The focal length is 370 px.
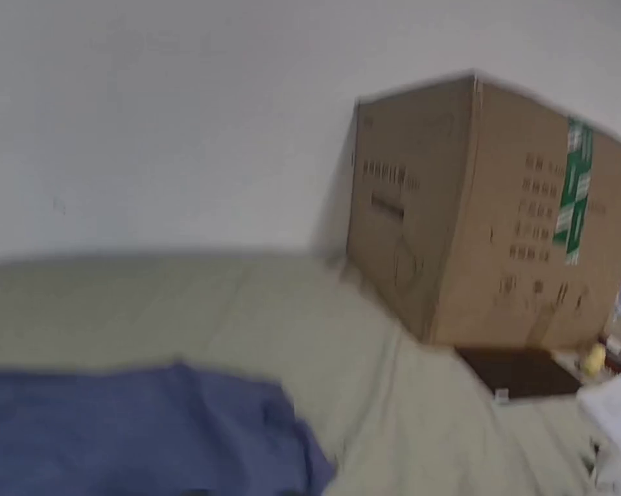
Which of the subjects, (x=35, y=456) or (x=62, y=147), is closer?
(x=35, y=456)

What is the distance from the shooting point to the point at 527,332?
68.5cm

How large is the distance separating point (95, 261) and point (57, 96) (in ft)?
1.784

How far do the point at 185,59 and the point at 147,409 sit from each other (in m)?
0.976

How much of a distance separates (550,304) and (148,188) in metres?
1.087

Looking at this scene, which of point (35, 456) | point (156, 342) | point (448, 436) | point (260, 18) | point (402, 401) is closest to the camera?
point (35, 456)

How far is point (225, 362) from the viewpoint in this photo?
526 mm

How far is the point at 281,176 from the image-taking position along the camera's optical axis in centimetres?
112.9

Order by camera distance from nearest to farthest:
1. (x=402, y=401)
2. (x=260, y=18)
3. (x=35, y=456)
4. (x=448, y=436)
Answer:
(x=35, y=456) → (x=448, y=436) → (x=402, y=401) → (x=260, y=18)

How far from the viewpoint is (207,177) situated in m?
1.082

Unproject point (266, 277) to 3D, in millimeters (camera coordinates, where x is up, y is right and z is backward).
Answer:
(-72, -108, -912)

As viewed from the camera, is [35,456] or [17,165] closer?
[35,456]

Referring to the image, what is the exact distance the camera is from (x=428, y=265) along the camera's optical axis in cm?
67.5

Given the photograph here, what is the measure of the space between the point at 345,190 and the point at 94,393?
0.954 metres

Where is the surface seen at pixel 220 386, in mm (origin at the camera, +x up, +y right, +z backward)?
(-163, -105, -406)

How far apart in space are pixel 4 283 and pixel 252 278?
26.85 inches

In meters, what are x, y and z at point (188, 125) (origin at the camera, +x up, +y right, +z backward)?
(0.376, -0.338, -1.029)

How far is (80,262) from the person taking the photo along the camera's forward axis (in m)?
0.943

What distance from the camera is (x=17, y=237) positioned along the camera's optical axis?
0.978 meters

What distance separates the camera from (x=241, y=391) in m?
0.409

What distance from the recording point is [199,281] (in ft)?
2.765

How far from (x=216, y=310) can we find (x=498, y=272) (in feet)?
1.769

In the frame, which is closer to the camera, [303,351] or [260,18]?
[303,351]
